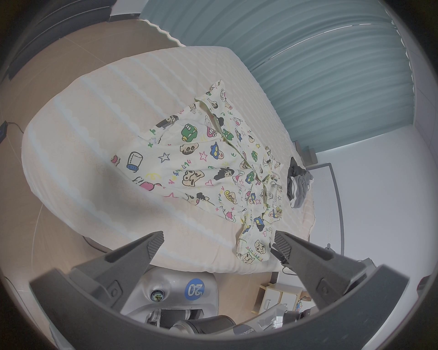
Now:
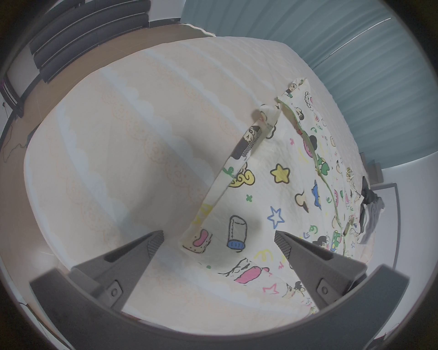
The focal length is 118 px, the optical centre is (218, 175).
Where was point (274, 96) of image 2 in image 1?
[193, 97]
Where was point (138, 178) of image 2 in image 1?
[115, 139]
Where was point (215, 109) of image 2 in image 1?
[152, 107]
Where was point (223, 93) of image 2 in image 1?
[157, 98]
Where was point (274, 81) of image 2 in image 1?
[197, 85]
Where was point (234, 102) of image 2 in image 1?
[163, 103]
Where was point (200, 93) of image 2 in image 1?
[144, 98]
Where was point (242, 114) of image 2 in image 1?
[168, 109]
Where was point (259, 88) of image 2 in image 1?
[182, 92]
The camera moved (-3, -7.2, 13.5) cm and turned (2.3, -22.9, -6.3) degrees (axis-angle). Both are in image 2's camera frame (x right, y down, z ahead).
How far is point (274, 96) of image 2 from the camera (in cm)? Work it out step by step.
Match in image 1: (193, 97)
Lens distortion: too large to triangulate
Depth: about 19.4 cm
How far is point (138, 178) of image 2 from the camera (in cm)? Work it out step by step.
Match in image 1: (115, 139)
Lens distortion: too large to triangulate
Depth: about 8.7 cm
